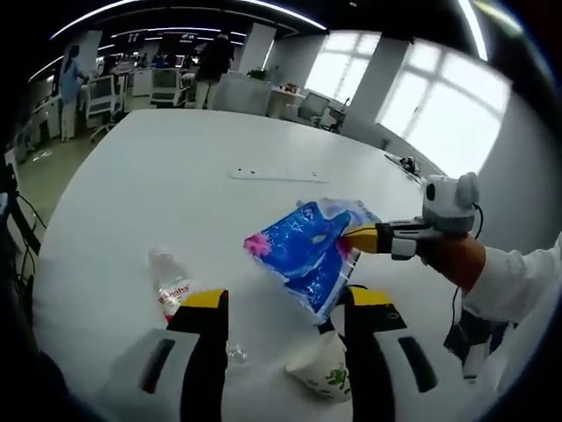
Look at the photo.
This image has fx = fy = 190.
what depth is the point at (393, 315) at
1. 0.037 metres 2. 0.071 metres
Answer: 2. 0.071 metres
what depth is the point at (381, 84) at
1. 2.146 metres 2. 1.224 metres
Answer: 1. 2.146 metres
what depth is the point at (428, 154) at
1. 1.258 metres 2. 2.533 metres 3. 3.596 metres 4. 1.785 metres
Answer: 4. 1.785 metres
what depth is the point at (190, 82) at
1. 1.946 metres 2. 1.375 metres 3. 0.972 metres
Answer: 1. 1.946 metres
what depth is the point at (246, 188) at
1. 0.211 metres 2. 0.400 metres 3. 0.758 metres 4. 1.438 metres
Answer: 2. 0.400 metres
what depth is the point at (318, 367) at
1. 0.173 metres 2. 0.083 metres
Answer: 1. 0.173 metres
